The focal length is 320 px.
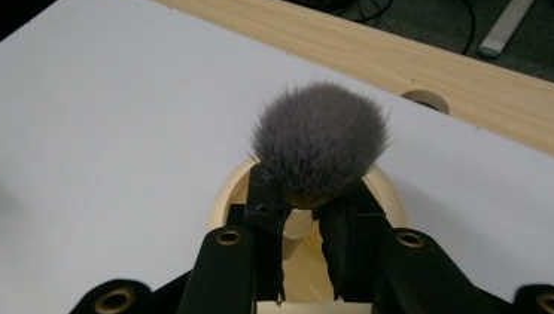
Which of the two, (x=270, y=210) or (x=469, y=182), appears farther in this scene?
(x=469, y=182)

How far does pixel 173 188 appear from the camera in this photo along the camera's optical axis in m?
0.293

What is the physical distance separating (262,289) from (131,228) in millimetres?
240

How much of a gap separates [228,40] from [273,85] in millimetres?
96

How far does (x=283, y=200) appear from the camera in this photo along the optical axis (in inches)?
3.27

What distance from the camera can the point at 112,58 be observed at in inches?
15.96

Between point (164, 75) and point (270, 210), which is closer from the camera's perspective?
point (270, 210)

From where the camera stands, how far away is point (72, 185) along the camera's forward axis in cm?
31.5

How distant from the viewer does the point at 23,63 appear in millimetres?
436

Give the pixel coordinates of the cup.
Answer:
(387, 200)

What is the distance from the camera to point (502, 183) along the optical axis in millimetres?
247

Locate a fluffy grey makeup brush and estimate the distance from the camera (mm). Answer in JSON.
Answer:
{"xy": [320, 142], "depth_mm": 74}

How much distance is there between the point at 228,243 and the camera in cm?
6.9

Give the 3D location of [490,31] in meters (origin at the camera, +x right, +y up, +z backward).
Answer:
(0.747, 0.438, -1.154)

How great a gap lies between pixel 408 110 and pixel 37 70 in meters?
0.461

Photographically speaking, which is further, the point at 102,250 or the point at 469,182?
the point at 102,250

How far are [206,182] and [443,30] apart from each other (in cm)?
129.6

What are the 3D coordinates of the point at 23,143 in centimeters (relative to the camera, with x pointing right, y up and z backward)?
(-28.9, 1.5, -35.7)

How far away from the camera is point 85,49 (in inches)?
16.74
